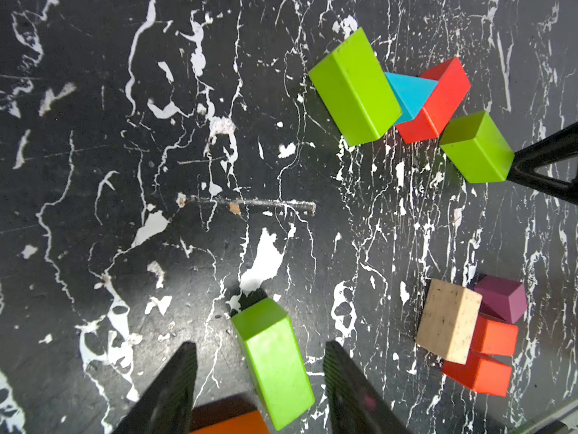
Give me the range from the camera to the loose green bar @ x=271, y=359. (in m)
Around 0.142 meters.
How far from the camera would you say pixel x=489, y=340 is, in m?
Around 0.250 meters.
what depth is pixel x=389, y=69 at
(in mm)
Around 214 millimeters.
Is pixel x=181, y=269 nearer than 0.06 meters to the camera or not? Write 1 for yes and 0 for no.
0
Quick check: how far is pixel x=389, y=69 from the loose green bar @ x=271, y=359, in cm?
Around 22.1 centimeters.
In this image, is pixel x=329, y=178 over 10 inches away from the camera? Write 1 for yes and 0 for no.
0
